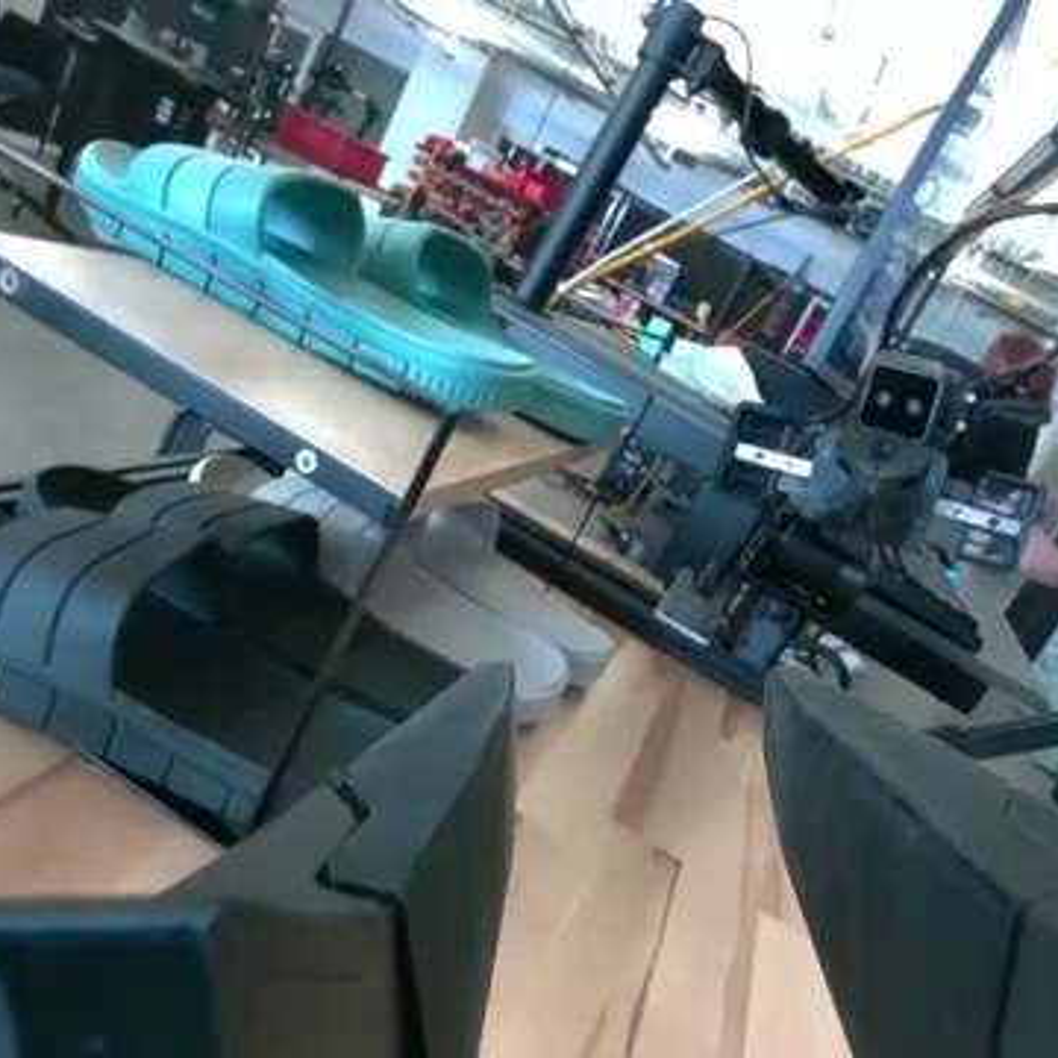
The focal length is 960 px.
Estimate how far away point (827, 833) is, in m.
0.09
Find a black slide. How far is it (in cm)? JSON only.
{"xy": [69, 612], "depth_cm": 35.7}
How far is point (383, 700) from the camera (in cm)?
43.0
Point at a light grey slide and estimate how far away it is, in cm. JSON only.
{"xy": [415, 603], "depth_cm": 53.9}
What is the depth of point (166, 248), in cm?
46.0
